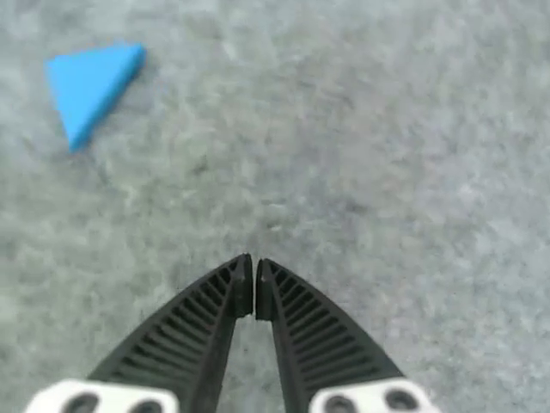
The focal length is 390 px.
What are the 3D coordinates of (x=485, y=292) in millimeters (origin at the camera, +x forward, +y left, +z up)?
(172, -93, -39)

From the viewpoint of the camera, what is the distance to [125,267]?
144 mm

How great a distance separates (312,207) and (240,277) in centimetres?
5.6

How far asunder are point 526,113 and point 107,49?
197mm

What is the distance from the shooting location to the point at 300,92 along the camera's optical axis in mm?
172

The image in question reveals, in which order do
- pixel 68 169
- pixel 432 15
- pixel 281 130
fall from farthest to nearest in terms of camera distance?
pixel 432 15, pixel 281 130, pixel 68 169

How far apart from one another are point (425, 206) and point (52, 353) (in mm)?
157

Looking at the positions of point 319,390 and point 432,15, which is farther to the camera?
point 432,15

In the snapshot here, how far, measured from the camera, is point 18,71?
0.149 meters

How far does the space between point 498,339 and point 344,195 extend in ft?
0.299

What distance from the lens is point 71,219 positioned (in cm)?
14.3

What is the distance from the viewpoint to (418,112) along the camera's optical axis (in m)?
0.183

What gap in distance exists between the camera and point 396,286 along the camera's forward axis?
0.165m

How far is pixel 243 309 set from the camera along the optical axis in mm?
121

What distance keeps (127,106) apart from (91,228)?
0.049 m

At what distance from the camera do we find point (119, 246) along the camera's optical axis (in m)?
0.145

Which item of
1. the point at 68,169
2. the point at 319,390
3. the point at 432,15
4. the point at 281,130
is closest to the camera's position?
the point at 319,390

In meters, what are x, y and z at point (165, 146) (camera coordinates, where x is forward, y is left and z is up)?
(0.155, 0.042, 0.022)

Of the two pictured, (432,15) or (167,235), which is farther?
(432,15)

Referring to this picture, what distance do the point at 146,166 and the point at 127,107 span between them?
25 millimetres

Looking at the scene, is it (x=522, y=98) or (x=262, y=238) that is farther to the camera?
(x=522, y=98)

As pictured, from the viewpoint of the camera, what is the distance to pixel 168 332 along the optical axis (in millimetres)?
93

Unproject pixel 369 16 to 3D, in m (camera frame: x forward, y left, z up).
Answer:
(0.187, -0.046, 0.088)
